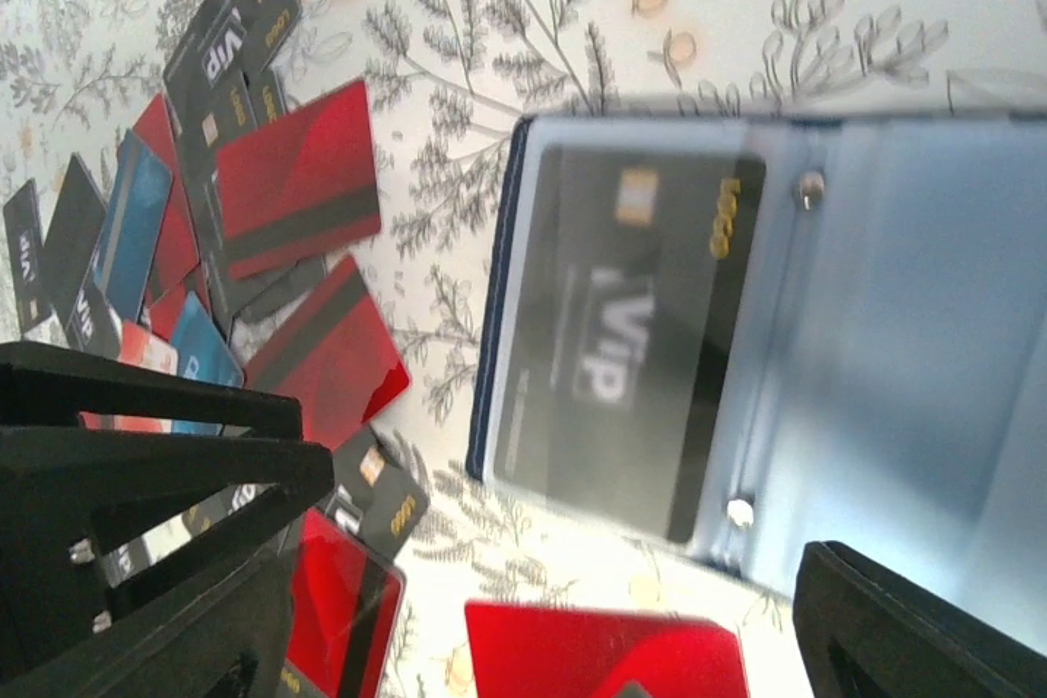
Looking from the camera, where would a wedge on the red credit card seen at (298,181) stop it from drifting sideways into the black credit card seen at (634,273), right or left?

Right.

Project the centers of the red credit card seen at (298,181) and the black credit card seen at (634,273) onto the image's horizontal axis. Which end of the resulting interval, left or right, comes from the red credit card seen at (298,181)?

Left.

